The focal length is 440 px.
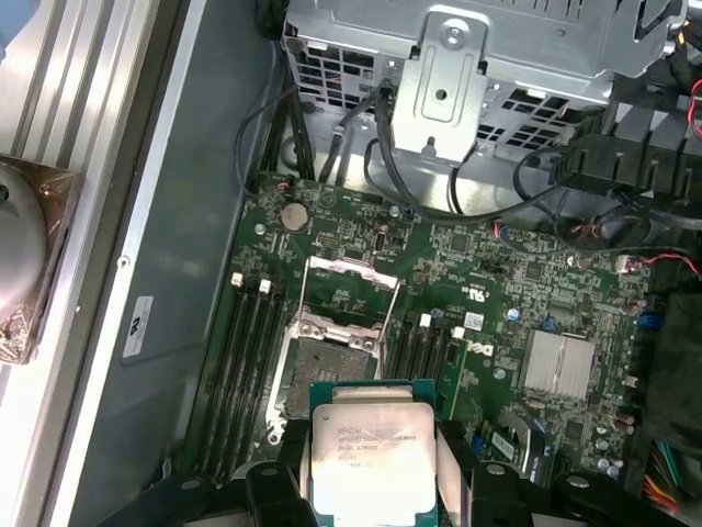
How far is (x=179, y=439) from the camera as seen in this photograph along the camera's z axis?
0.312 m

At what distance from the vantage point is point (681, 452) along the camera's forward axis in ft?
0.905

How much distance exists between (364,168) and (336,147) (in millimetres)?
30

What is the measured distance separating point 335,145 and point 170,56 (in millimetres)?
175

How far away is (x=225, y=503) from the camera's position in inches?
4.01

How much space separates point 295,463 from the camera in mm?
120

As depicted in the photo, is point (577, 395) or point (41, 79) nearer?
point (577, 395)

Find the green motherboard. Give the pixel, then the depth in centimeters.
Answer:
(494, 276), 31.9 centimeters

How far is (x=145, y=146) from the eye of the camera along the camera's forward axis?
0.581 ft

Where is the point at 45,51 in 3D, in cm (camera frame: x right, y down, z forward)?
(-25.4, -18.2, 36.1)

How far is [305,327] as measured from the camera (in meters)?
0.312

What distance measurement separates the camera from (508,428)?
27.3 cm

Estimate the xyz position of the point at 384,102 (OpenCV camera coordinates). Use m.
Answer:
(0.022, -0.100, 0.263)

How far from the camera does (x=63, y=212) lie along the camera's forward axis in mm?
340

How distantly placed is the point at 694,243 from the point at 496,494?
0.974 feet

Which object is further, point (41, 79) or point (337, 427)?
point (41, 79)

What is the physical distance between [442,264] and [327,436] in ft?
0.642

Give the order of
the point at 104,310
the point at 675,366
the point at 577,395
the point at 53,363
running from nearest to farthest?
the point at 104,310, the point at 675,366, the point at 577,395, the point at 53,363
